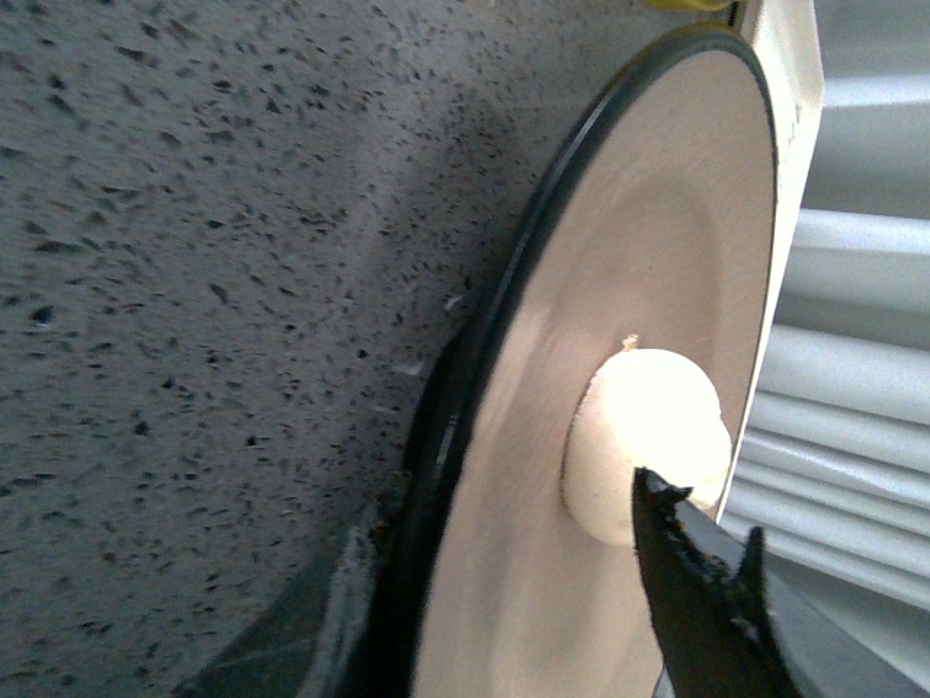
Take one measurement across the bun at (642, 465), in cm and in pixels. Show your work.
True size ~ 5.6 cm
Endpoints: (607, 544), (689, 361)
Size in pixels = sqrt((689 - 607)**2 + (544 - 361)**2) = 201 px
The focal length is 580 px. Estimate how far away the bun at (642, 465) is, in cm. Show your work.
Depth = focal length * true size / size in pixels = 580 * 5.6 / 201 = 16.2 cm
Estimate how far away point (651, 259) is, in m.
0.176
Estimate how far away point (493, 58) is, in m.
0.142
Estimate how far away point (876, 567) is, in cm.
50.1
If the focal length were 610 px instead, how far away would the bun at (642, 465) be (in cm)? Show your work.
Depth = focal length * true size / size in pixels = 610 * 5.6 / 201 = 17.0 cm
